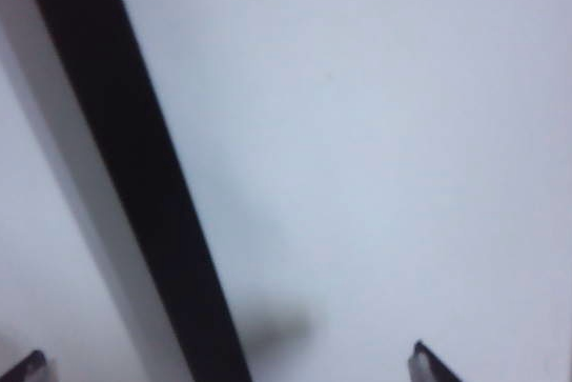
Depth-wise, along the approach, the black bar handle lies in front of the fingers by 2.4 cm.
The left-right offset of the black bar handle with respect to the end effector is 2.2 cm left.
